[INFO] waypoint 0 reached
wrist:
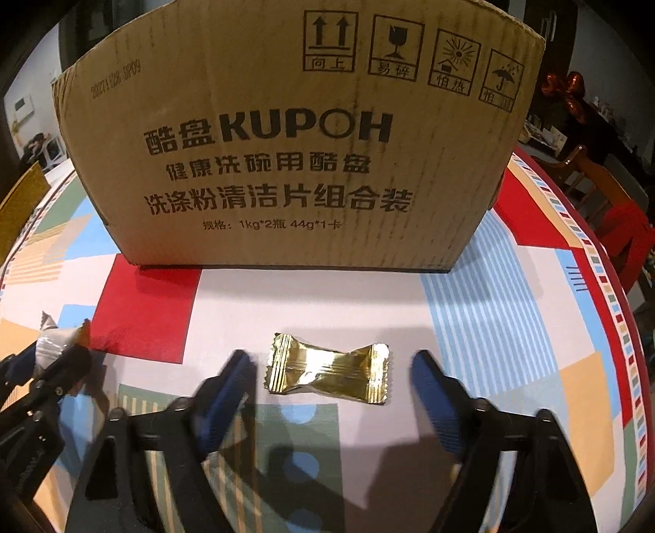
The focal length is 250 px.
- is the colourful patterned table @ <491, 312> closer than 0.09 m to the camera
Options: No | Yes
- No
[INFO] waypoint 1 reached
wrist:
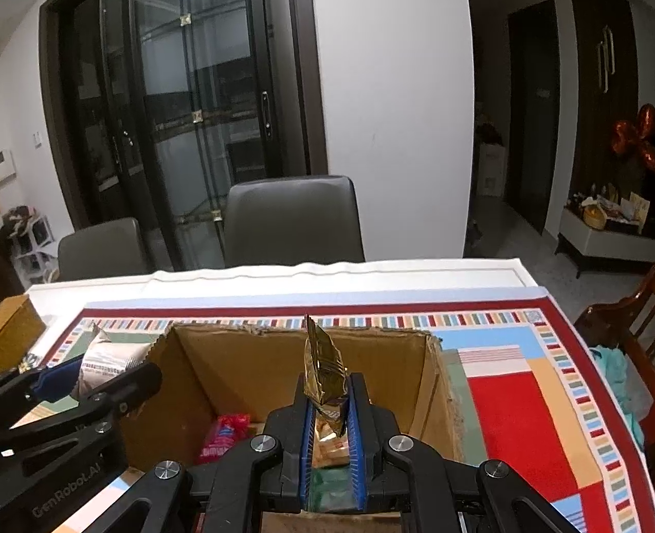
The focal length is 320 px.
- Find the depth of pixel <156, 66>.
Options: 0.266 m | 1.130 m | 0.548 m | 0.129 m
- 1.130 m
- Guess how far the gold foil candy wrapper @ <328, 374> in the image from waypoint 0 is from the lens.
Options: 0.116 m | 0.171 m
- 0.116 m
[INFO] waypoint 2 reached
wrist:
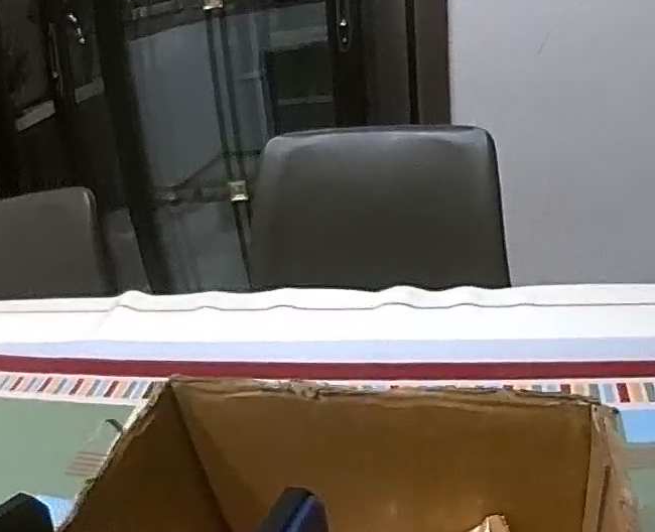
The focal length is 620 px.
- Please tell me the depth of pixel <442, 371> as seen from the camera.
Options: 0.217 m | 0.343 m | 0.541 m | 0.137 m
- 0.541 m
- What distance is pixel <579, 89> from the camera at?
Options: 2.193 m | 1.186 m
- 1.186 m
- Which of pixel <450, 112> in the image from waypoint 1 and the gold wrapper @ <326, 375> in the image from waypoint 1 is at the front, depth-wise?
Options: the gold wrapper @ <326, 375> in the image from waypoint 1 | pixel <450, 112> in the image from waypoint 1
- the gold wrapper @ <326, 375> in the image from waypoint 1
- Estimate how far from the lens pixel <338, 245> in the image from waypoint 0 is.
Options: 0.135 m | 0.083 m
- 0.135 m
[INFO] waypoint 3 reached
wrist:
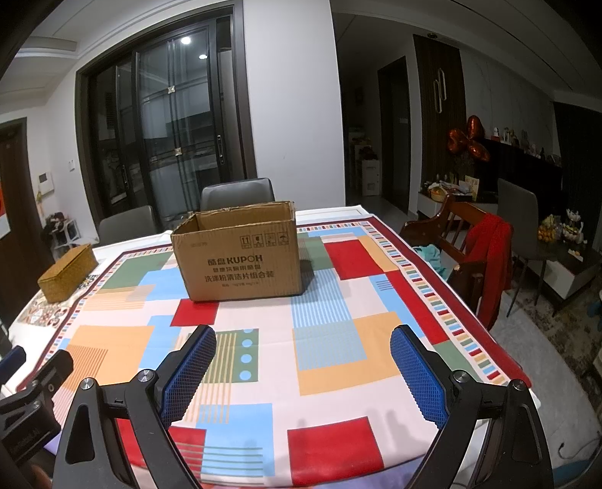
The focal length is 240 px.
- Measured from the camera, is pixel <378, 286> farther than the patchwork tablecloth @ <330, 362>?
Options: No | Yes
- Yes
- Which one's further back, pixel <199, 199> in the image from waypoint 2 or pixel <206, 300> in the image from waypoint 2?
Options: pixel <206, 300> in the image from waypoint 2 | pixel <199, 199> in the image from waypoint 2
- pixel <199, 199> in the image from waypoint 2
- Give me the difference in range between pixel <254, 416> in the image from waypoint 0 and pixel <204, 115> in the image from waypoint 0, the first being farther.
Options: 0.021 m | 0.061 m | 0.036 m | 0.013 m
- 0.036 m
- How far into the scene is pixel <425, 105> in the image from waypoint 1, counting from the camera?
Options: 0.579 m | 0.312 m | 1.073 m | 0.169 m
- 1.073 m
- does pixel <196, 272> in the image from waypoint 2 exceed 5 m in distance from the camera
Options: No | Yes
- No
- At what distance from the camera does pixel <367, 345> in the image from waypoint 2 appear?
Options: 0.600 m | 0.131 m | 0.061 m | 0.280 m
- 0.600 m
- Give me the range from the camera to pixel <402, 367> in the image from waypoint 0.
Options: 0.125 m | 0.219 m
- 0.125 m
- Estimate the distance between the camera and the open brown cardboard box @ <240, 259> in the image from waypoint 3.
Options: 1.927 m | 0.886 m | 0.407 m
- 0.407 m
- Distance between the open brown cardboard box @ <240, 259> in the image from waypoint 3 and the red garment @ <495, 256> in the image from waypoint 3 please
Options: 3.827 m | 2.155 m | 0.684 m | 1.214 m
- 0.684 m
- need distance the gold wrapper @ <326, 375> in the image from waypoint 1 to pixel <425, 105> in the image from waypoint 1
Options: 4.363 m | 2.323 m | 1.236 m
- 1.236 m
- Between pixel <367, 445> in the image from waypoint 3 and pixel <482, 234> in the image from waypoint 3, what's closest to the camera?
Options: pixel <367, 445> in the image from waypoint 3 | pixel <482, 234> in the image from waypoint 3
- pixel <367, 445> in the image from waypoint 3
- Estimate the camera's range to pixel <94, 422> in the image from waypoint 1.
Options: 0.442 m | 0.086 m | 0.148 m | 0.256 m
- 0.086 m
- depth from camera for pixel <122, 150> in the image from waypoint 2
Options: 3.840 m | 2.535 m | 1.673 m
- 1.673 m
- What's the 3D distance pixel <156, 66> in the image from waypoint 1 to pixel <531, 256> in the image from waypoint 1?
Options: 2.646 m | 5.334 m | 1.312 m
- 2.646 m
